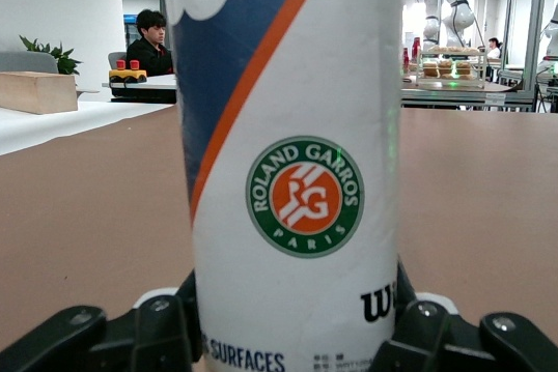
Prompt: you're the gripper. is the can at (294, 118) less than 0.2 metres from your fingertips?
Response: yes

